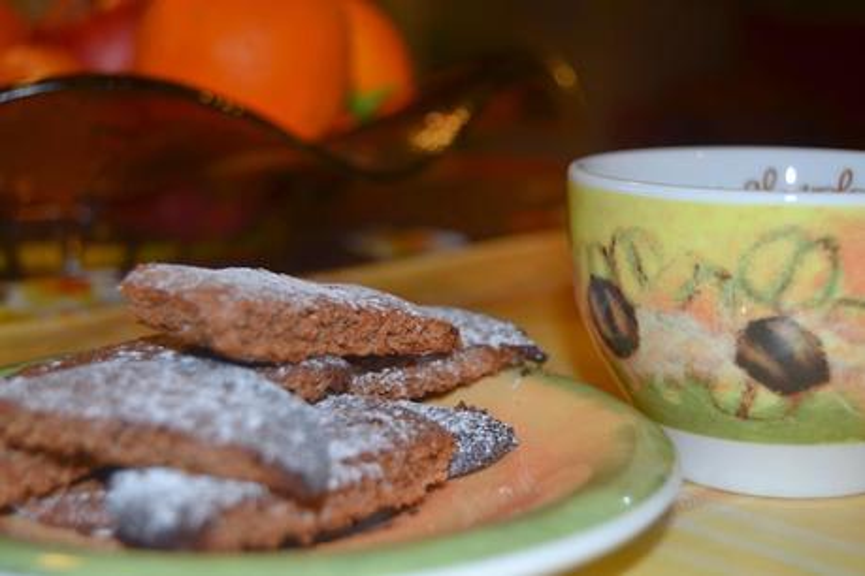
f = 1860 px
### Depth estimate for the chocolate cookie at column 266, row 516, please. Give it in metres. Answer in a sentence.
The distance from the camera to the chocolate cookie at column 266, row 516 is 0.350 metres.

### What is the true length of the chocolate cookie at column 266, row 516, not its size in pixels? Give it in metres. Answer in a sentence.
The true length of the chocolate cookie at column 266, row 516, not its pixel size, is 0.098 metres.

